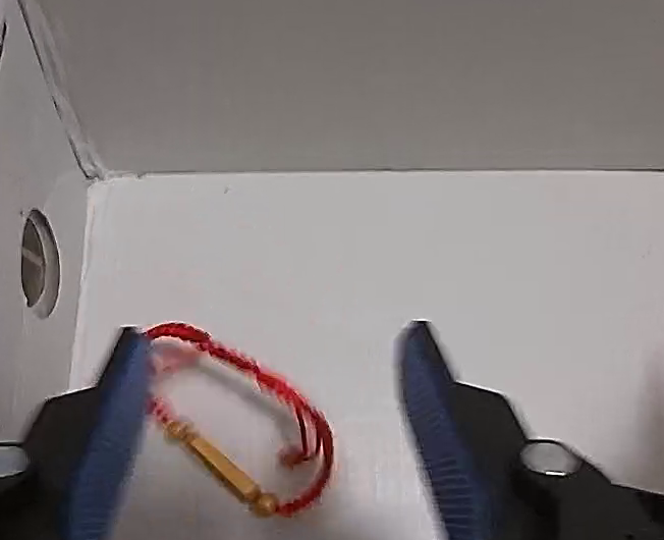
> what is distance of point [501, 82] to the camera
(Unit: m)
about 0.21 metres
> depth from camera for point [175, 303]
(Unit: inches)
about 9 inches
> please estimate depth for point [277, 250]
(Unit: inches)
about 9 inches
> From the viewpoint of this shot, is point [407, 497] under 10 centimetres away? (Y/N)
N
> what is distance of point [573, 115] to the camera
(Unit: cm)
about 23 centimetres
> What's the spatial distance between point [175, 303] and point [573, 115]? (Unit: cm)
about 17 centimetres
